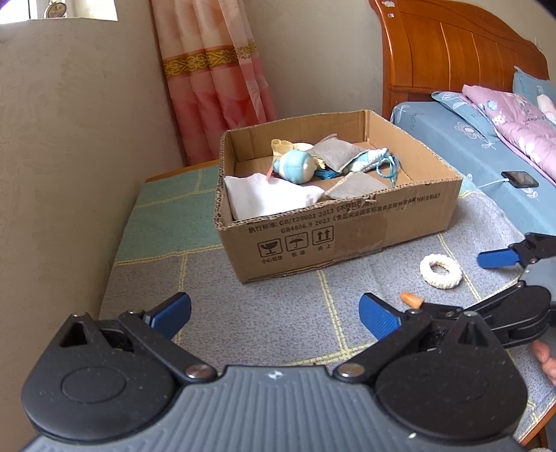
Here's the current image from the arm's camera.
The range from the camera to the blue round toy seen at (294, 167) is 0.32 metres.
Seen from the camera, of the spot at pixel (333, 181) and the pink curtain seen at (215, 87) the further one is the pink curtain seen at (215, 87).
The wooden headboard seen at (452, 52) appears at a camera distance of 0.84 metres.
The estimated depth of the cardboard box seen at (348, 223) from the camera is 0.23 metres.
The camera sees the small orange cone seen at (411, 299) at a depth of 0.21 metres.
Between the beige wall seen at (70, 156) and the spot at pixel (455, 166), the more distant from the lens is the spot at pixel (455, 166).
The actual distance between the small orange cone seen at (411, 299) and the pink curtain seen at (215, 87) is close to 0.78 metres.
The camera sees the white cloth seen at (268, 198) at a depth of 0.32 metres.
